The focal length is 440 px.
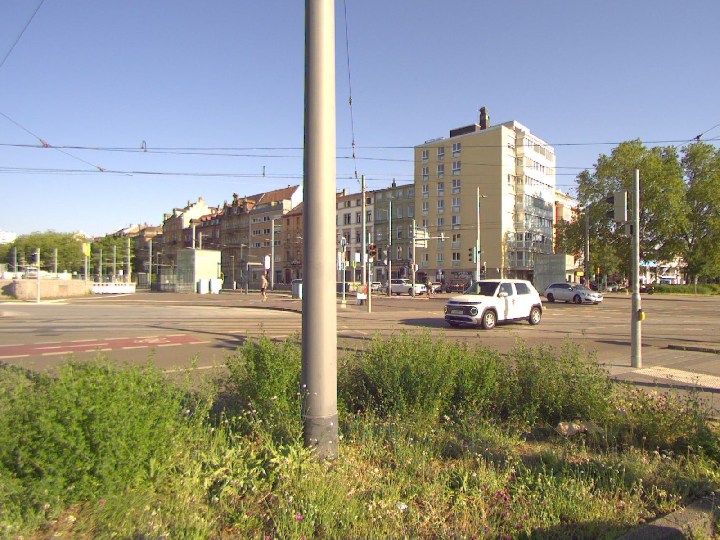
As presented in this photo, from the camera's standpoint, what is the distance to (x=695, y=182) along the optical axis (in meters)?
53.1

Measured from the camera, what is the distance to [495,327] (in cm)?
1302

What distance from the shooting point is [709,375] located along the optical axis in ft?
21.9

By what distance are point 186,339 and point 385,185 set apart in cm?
6826

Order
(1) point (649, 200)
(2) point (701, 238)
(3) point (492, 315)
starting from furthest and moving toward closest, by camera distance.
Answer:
1. (2) point (701, 238)
2. (1) point (649, 200)
3. (3) point (492, 315)

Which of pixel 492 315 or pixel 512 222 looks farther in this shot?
pixel 512 222

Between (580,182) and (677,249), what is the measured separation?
15131mm

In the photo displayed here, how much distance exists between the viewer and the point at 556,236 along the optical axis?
203 feet

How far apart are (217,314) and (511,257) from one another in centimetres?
5493

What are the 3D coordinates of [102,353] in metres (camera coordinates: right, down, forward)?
(-5.11, 1.60, 9.14)

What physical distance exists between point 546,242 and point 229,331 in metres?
68.6

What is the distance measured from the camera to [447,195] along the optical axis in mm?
68111

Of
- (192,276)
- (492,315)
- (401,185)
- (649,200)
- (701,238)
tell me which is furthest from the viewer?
(401,185)

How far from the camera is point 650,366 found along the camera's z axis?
25.0 feet

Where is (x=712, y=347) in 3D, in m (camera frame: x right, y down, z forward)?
(7.71, 1.62, 9.23)

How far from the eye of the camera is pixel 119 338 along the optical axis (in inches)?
433

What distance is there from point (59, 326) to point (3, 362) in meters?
6.63

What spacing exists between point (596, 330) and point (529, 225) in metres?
58.1

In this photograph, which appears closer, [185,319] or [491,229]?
[185,319]

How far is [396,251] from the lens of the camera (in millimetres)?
76211

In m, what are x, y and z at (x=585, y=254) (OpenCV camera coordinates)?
(29.22, -1.94, 55.77)

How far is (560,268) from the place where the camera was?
148 ft

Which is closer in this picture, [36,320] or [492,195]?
[36,320]
